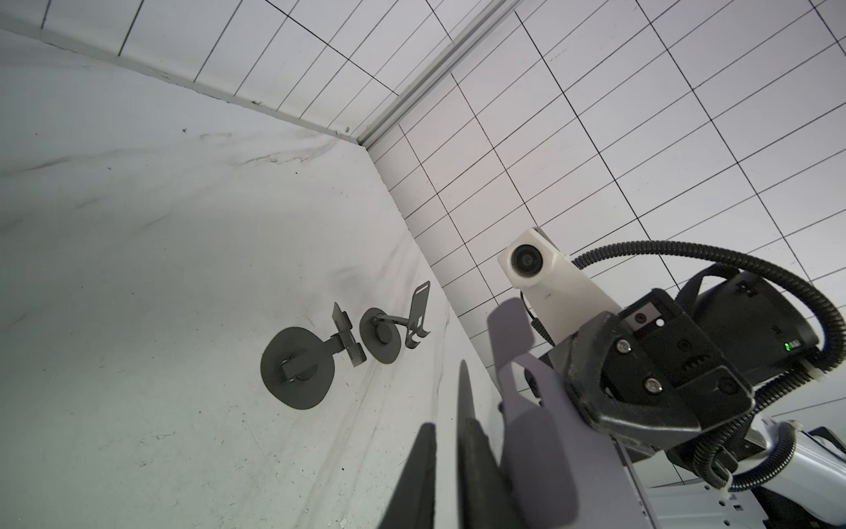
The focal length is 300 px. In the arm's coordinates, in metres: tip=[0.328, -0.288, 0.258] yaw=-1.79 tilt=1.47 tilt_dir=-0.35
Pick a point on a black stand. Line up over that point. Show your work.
Black stand: pixel (298, 364)
Where the gripper would land: (438, 434)
Offset right in the image ≈ 0.038 m, ignoring height (the point only appears left of the landing spot because of the viewpoint)
Offset up in the image ≈ 0.144 m
Image right, in the arm's axes = (cos(yaw), sin(yaw)) = (cos(-1.79), sin(-1.79)) = (-0.217, -0.976)
Image up, in the arm's axes = (-sin(yaw), cos(yaw)) = (0.976, -0.217)
Move = offset right · image right + offset up · image up = 0.038 · (-0.217, -0.976) + 0.144 · (0.976, -0.217) = (0.132, -0.068) m
Goal = tip + move = (0.328, -0.288) + (0.132, -0.068) = (0.460, -0.356) m
Distance to move = √(0.132² + (-0.068)²) = 0.148 m
Lined up before the move (within 0.02 m)? 0.148 ≥ 0.02, so no
